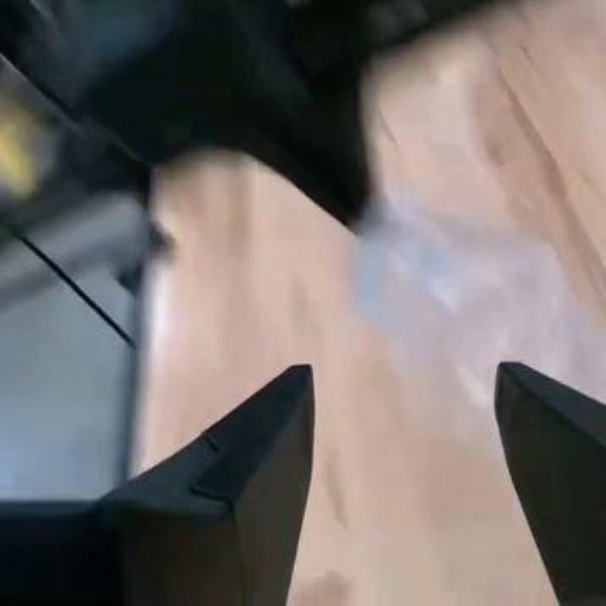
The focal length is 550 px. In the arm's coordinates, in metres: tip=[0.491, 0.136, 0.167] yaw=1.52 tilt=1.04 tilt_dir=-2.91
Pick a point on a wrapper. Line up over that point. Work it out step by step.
Wrapper: pixel (489, 312)
Where the gripper would land: (538, 551)
Offset right in the picture ≈ -0.003 m
Offset up in the picture ≈ 0.125 m
Picture right, in the arm's axes = (cos(yaw), sin(yaw)) = (cos(1.52), sin(1.52)) = (0.051, 0.999)
Picture up, in the arm's axes = (-sin(yaw), cos(yaw)) = (-0.999, 0.051)
Move = offset right × picture right + offset up × picture up = -0.003 × (0.051, 0.999) + 0.125 × (-0.999, 0.051) = (-0.125, 0.003) m
Target = tip + move = (0.491, 0.136) + (-0.125, 0.003) = (0.366, 0.139) m
Distance to move = √((-0.125)² + 0.003²) = 0.125 m
Lined up before moving (within 0.02 m)? 0.125 ≥ 0.02, so no
